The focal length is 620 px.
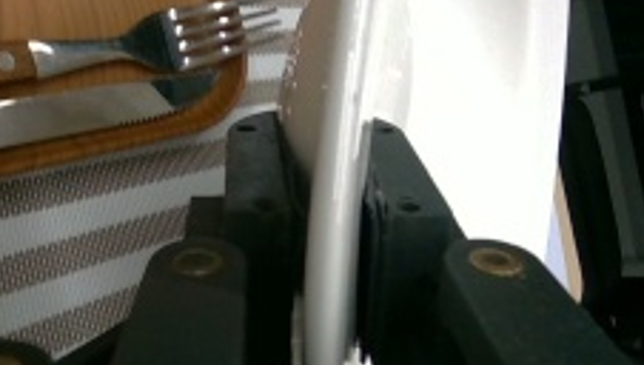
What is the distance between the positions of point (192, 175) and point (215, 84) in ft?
0.124

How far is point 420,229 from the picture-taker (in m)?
0.077

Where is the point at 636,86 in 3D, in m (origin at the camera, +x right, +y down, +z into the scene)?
(0.479, -0.149, 0.993)

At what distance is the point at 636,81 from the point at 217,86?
914 millimetres

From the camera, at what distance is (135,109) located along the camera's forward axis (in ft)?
0.709

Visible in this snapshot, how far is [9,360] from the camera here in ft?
0.184

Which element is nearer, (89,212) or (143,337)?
(143,337)

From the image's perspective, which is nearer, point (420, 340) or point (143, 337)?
point (143, 337)

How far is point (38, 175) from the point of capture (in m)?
0.193

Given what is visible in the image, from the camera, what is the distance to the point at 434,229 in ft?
0.253

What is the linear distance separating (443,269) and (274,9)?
0.764ft

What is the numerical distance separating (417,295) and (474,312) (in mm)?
14

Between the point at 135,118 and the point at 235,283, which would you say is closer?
the point at 235,283

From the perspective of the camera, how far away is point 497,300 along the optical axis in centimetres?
6.8

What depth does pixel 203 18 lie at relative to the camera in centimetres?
24.2

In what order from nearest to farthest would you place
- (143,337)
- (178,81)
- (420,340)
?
(143,337)
(420,340)
(178,81)

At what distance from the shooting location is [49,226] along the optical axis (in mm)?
195

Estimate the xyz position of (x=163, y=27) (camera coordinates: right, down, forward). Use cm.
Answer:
(-6.0, -5.9, 22.8)

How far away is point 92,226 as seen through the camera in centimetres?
20.6

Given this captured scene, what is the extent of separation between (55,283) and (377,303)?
0.488 ft

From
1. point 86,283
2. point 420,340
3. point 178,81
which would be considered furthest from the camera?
point 178,81

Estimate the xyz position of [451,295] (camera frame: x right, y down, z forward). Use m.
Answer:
(0.014, 0.012, 0.071)
